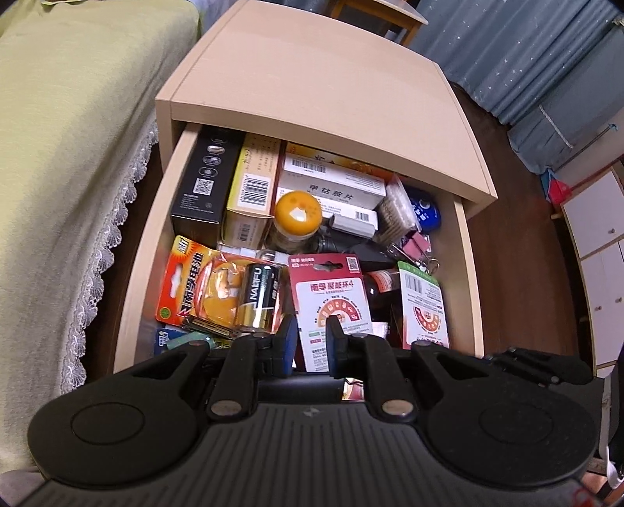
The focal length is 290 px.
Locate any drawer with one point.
[147, 263]

